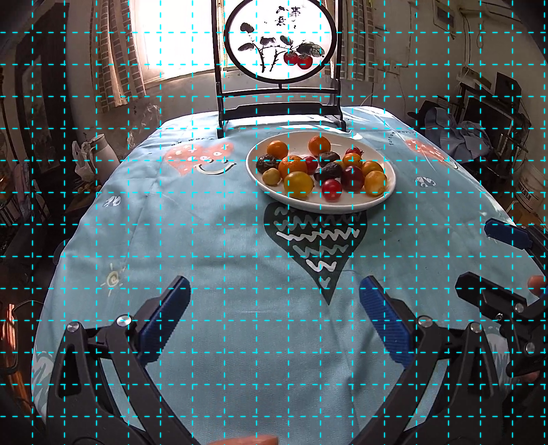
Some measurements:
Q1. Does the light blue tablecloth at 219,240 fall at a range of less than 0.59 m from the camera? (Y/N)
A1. Y

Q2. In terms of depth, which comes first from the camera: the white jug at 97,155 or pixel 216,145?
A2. pixel 216,145

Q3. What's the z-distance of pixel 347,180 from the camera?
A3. 0.302 m

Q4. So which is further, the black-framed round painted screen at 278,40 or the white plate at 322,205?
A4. the black-framed round painted screen

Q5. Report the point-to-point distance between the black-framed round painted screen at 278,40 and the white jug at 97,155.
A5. 0.886 m

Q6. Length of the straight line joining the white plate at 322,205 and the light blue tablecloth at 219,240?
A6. 0.132 m

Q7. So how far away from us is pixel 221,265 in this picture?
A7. 0.229 m

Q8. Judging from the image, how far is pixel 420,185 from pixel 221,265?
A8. 0.372 m

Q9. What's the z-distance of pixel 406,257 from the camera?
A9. 0.225 m

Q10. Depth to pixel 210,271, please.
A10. 0.224 m

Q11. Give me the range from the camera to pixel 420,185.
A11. 0.328 m

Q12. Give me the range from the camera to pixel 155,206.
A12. 0.297 m

